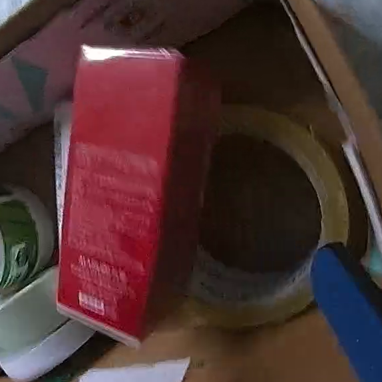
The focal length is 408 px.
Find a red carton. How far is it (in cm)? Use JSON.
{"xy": [129, 181], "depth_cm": 13.3}
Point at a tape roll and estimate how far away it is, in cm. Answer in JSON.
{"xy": [275, 208], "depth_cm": 18.5}
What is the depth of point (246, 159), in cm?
19.3
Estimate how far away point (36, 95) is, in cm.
19.3
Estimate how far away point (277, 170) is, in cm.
18.6
